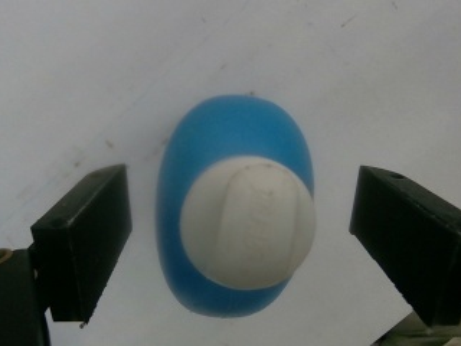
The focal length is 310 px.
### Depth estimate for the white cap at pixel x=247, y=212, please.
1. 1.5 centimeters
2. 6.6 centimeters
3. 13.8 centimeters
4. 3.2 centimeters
2

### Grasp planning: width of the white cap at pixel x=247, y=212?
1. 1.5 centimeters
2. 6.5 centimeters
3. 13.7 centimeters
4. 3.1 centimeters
4

